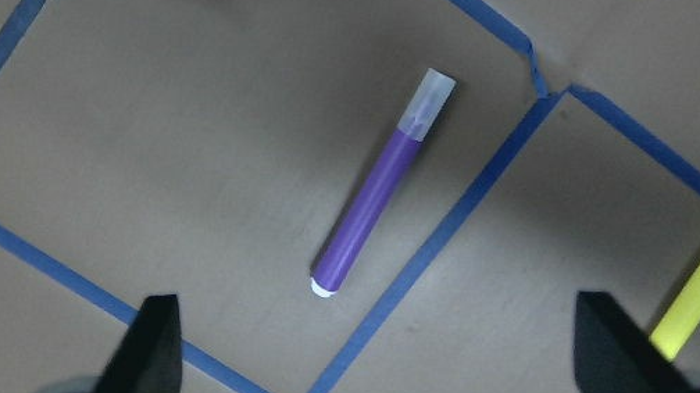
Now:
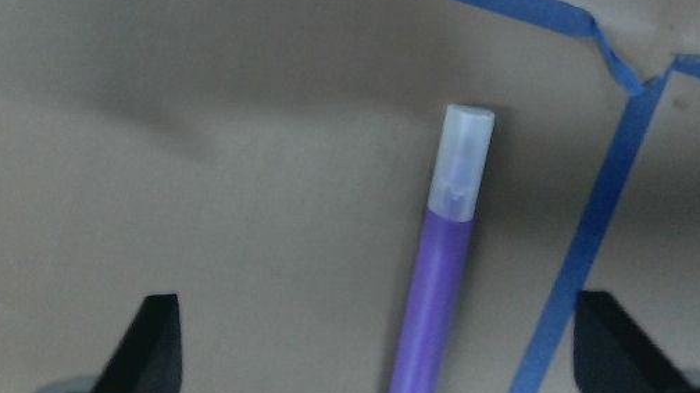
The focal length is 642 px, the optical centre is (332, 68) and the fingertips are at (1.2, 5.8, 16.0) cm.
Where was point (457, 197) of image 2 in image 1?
[418, 124]
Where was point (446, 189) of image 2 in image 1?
[412, 117]
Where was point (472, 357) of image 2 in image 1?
[395, 229]
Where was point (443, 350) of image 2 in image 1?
[377, 220]
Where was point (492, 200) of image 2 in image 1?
[435, 136]
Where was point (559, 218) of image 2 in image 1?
[471, 162]
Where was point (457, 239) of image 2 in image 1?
[410, 152]
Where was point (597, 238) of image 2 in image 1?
[490, 183]
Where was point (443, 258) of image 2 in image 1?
[397, 160]
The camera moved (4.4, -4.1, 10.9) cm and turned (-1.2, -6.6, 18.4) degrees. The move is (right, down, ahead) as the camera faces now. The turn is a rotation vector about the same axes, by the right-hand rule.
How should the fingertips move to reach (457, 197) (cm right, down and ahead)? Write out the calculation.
In image 1: (418, 124)
Lens distortion: small
Without the rotation = (418, 124) rotated by (1.2, 6.6, -18.4) degrees = (505, 69)
Disparity in y = 69 − 197 = -128 px
Pixels from centre = 69 − 68 = 1 px
Depth = (focal length × move down − pixels from centre × move ahead) ÷ disparity = (642 × (-4.1) − 1 × 10.9) ÷ (-128) = (-2632.2 − 10.9) ÷ (-128) = -2643.1 ÷ (-128) = 20.6 cm
Right of the camera = (x − centre x) × depth ÷ focal length = (457 − 332) × 20.6 ÷ 642 = 4.0 cm
Down from the camera = (y − centre y) × depth ÷ focal length = (197 − 68) × 20.6 ÷ 642 = 4.1 cm
Offset = (right, down, depth) − fingertips = (4.0, 4.1, 20.6) − (1.2, 5.8, 16.0) = (2.8, -1.7, 4.6) cm
Between the fingers? no
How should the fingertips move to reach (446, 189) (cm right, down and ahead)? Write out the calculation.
In image 1: (412, 117)
Lens distortion: small
Without the rotation = (412, 117) rotated by (1.2, 6.6, -18.4) degrees = (497, 64)
Disparity in y = 64 − 189 = -125 px
Pixels from centre = 64 − 68 = -4 px
Depth = (focal length × move down − pixels from centre × move ahead) ÷ disparity = (642 × (-4.1) − (-4) × 10.9) ÷ (-125) = (-2632.2 − (-43.6)) ÷ (-125) = -2588.6 ÷ (-125) = 20.7 cm
Right of the camera = (x − centre x) × depth ÷ focal length = (446 − 332) × 20.7 ÷ 642 = 3.7 cm
Down from the camera = (y − centre y) × depth ÷ focal length = (189 − 68) × 20.7 ÷ 642 = 3.9 cm
Offset = (right, down, depth) − fingertips = (3.7, 3.9, 20.7) − (1.2, 5.8, 16.0) = (2.5, -1.9, 4.7) cm
Between the fingers? no
